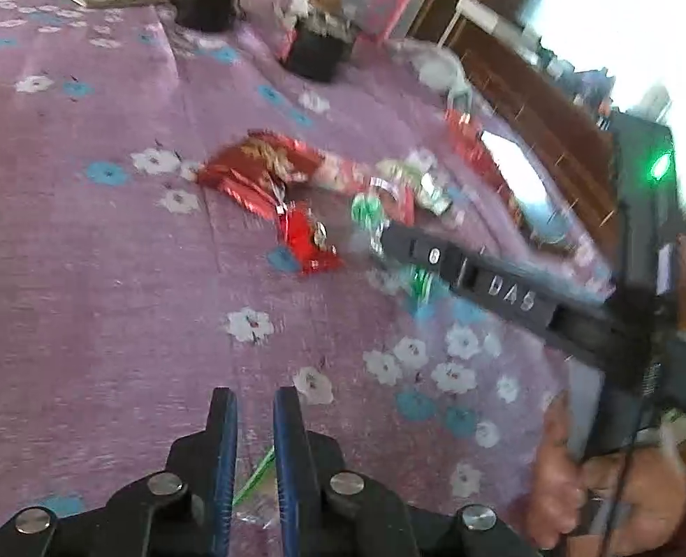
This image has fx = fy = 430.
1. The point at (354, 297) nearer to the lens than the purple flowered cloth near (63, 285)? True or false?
false
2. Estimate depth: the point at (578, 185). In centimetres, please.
92.0 cm or so.
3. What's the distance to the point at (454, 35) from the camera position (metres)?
The point at (454, 35) sits about 1.314 m away.
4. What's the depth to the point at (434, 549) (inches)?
Looks like 2.6 in.
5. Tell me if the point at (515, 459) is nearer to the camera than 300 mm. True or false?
true
